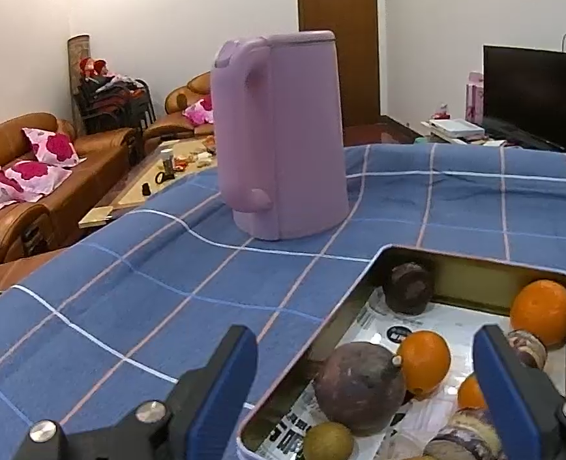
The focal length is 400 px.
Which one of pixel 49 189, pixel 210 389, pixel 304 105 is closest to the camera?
pixel 210 389

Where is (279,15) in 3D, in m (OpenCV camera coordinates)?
(-0.127, -2.279, 3.840)

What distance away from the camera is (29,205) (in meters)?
1.804

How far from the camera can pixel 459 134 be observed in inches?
77.26

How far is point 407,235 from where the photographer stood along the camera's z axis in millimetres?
398

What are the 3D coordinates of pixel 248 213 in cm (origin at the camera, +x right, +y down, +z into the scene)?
(-3.8, -1.8, 43.4)

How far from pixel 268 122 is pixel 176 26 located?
163.74 inches

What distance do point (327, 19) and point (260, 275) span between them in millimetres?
4242

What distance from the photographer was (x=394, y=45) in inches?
149.71

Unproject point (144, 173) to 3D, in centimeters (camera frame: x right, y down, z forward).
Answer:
(-75.6, -29.8, 204.9)

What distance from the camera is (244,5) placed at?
3.769 meters

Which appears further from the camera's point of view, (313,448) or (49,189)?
(49,189)

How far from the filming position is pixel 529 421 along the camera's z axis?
0.063m

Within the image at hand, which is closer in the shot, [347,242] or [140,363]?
[140,363]

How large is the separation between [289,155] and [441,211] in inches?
7.35

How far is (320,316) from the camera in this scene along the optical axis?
29.9 centimetres

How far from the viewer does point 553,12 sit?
4.550ft

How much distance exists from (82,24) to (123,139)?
73.67 inches

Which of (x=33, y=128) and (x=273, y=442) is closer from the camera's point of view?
(x=273, y=442)

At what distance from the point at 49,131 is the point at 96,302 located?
11.053ft

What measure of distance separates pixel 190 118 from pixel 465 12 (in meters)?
2.399

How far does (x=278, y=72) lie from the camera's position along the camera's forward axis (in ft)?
1.185

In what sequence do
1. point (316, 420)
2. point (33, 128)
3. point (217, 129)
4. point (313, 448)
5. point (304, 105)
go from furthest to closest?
point (33, 128) > point (304, 105) > point (217, 129) > point (316, 420) > point (313, 448)
